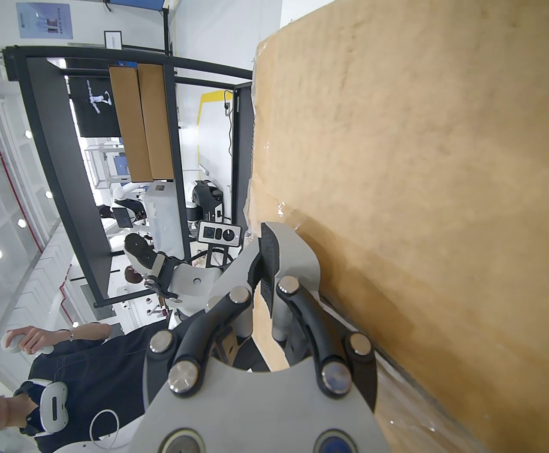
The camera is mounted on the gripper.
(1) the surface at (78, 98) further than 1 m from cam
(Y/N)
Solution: Y.
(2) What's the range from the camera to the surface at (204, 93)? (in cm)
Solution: Approximately 207.6 cm.
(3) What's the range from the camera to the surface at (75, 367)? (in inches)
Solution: Approximately 26.0 in.
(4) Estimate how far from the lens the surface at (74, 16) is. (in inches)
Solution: Approximately 72.6 in.
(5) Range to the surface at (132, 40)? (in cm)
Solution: Approximately 217.4 cm.
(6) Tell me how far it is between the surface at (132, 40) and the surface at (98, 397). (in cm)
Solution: Approximately 323.6 cm.
